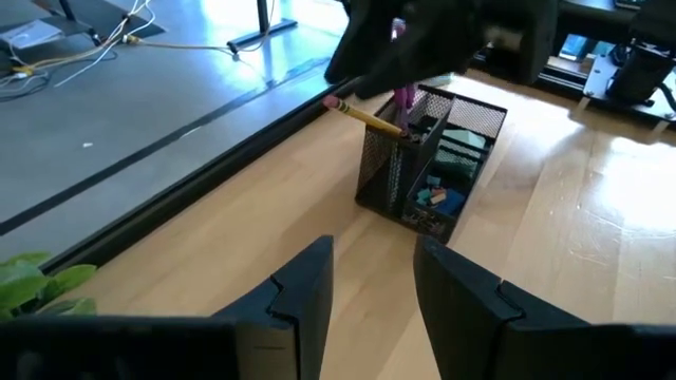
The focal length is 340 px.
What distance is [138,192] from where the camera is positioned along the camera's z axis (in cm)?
151.4

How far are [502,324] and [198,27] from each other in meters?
3.462

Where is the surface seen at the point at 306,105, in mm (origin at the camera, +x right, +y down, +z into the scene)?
(-46, -121, 461)

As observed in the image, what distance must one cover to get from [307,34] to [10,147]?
221.9cm

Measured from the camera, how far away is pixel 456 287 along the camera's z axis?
0.074 metres

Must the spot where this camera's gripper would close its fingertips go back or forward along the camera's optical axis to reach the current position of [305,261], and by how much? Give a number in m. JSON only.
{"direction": "back", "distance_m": 0.025}

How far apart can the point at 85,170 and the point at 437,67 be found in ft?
6.076

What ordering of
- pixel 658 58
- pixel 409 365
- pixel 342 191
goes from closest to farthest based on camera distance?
pixel 409 365 < pixel 342 191 < pixel 658 58

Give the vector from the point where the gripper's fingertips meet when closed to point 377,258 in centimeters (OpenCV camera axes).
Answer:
(2.3, 3.9, 20.4)

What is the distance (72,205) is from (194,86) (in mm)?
1118

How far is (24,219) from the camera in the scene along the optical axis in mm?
1369

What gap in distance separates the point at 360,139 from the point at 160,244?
0.859ft

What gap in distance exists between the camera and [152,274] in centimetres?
28.3

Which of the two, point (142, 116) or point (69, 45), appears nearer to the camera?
point (142, 116)

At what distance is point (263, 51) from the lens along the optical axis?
2.684 meters

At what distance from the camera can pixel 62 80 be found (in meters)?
2.145

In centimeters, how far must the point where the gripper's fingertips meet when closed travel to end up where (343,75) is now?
17.7

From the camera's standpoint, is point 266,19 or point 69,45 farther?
point 266,19

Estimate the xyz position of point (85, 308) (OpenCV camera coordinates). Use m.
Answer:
(-0.125, 0.056, 0.165)

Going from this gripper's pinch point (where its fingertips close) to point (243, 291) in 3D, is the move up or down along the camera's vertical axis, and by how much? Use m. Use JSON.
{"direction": "down", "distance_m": 0.061}

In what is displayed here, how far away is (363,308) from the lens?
0.277m

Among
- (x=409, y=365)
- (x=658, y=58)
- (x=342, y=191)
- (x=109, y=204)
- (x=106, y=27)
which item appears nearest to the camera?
(x=409, y=365)

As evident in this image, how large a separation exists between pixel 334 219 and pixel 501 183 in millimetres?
209

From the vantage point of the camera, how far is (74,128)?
5.940ft

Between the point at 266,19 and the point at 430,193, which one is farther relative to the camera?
the point at 266,19

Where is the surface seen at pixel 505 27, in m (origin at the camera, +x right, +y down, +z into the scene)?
(0.100, -0.102, 0.206)

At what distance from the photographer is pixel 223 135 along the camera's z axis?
1872 mm
